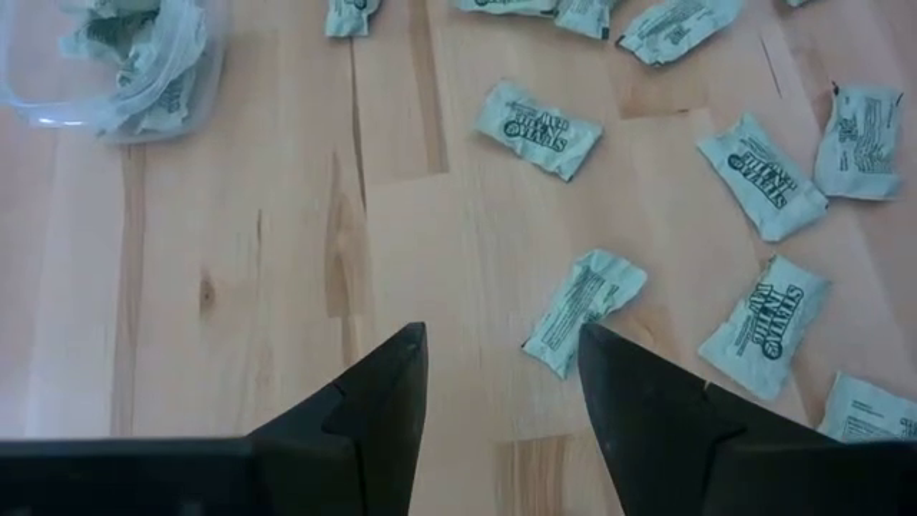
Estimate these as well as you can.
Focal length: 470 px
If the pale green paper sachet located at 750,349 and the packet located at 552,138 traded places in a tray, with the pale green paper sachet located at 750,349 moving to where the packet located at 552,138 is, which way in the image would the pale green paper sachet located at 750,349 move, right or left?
Left

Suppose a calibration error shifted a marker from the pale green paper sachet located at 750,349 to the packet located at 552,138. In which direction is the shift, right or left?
Left

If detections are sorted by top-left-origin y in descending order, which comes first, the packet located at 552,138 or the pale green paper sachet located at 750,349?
The pale green paper sachet

